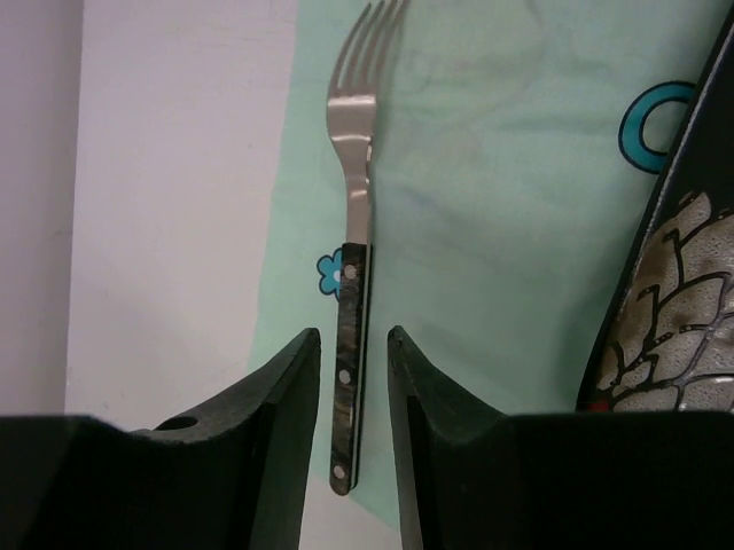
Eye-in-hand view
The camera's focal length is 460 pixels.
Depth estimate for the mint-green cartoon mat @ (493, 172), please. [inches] Approximately 6.4 in.
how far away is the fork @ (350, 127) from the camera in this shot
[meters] Approximately 0.183 m.
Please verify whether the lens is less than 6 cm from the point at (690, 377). No.
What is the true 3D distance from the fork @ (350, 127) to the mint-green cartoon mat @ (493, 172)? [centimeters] Approximately 6.1 cm.
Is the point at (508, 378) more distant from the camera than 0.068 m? Yes.
